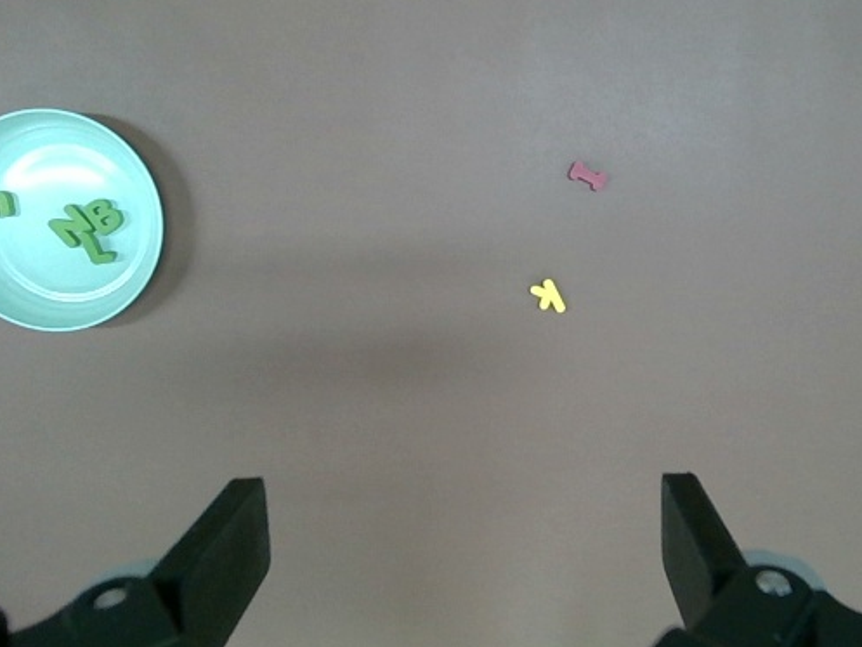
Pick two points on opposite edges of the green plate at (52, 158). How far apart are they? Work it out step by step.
Physical size ≈ 18.6 cm
Opposite edges: (57, 110), (57, 330)
Size in the image = 330 - 110 = 220 px
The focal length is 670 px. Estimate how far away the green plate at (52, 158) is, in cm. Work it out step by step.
Depth = focal length × physical size / size in the image = 670 × 18.6 / 220 = 56.6 cm
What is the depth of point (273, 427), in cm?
60.7
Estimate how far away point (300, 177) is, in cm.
57.8
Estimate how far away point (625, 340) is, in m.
0.600
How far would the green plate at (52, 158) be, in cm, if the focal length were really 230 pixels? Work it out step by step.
Depth = focal length × physical size / size in the image = 230 × 18.6 / 220 = 19.4 cm
